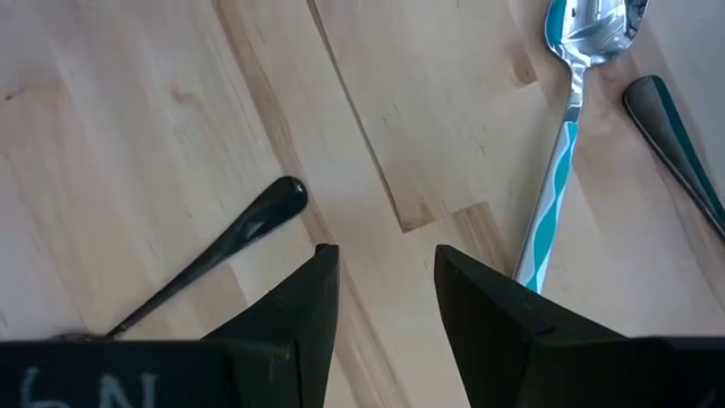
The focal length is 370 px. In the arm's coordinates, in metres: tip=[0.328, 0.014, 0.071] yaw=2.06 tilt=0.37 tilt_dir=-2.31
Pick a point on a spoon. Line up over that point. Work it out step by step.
Spoon: at (593, 26)
Spot straight below the gripper: (401, 237)
Gap right in the picture ≈ 0.083 m
Gap up in the picture ≈ 0.093 m
Picture right, in the arm's axes = (cos(yaw), sin(yaw)) = (cos(2.06), sin(2.06)) = (-0.470, 0.883)
Picture up, in the arm's axes = (-sin(yaw), cos(yaw)) = (-0.883, -0.470)
Move = gap right × picture right + gap up × picture up = 0.083 × (-0.470, 0.883) + 0.093 × (-0.883, -0.470) = (-0.121, 0.030) m
Target = tip + move = (0.328, 0.014) + (-0.121, 0.030) = (0.207, 0.044) m
Length of the move = √((-0.121)² + 0.030²) = 0.125 m
Lined up already (within 0.02 m)? 0.125 ≥ 0.02, so no
